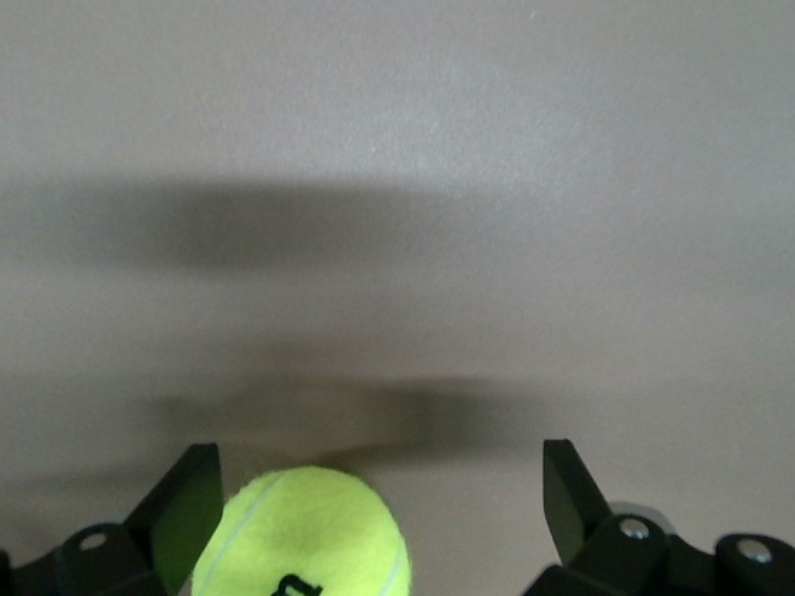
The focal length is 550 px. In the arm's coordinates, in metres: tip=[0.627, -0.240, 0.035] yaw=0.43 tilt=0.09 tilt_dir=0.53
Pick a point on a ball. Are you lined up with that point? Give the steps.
Ball: pixel (303, 545)
Going straight down, the gripper lands at: (379, 410)
Offset right in the image ~ -0.023 m
Offset up in the image ~ -0.018 m
Image right, in the arm's axes = (cos(yaw), sin(yaw)) = (cos(0.43), sin(0.43)) = (0.909, 0.417)
Image up, in the arm's axes = (-sin(yaw), cos(yaw)) = (-0.417, 0.909)
Move = offset right * image right + offset up * image up = -0.023 * (0.909, 0.417) + (-0.018) * (-0.417, 0.909) = (-0.013, -0.026) m
New position = tip + move = (0.627, -0.240) + (-0.013, -0.026) = (0.614, -0.266) m
Length of the move = sqrt((-0.013)**2 + (-0.026)**2) = 0.029 m
Lined up (within 0.02 m)? 0.029 >= 0.02, so no
